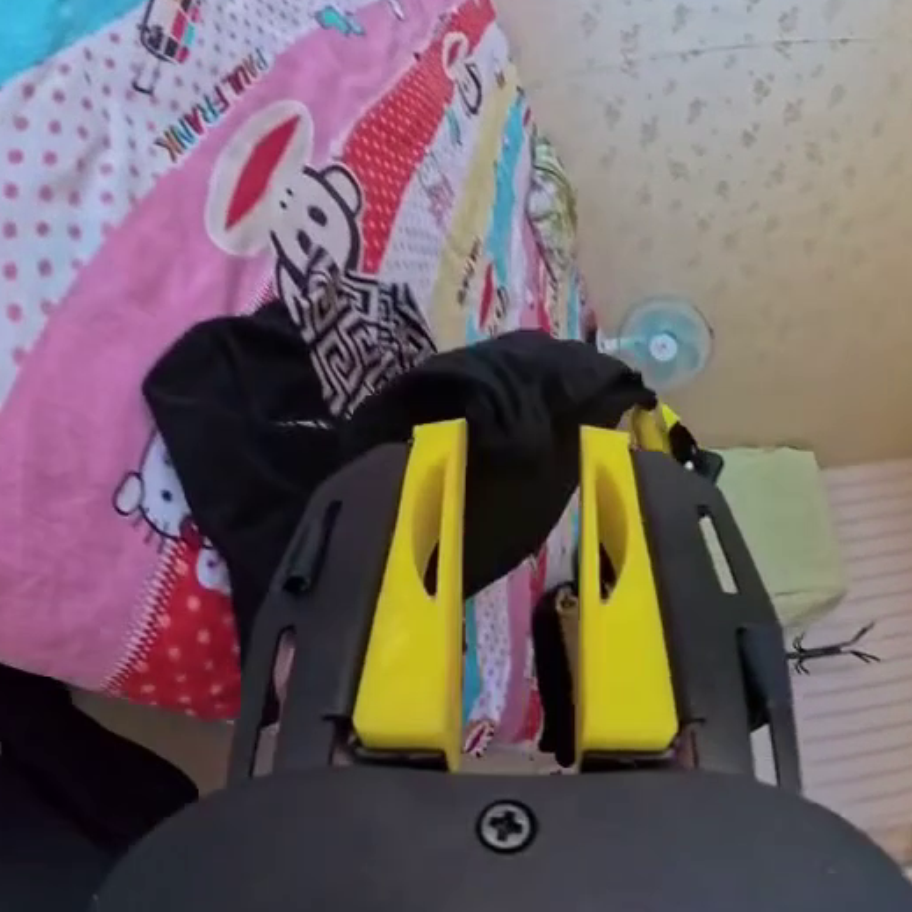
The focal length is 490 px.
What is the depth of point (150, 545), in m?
0.212
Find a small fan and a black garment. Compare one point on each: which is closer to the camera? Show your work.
Small fan: pixel (672, 345), depth: about 177.6 cm
Black garment: pixel (243, 420), depth: about 25.6 cm
Comparison: 25.6 < 177.6
Closer: black garment
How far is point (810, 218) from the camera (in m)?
1.529
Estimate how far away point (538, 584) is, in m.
0.895
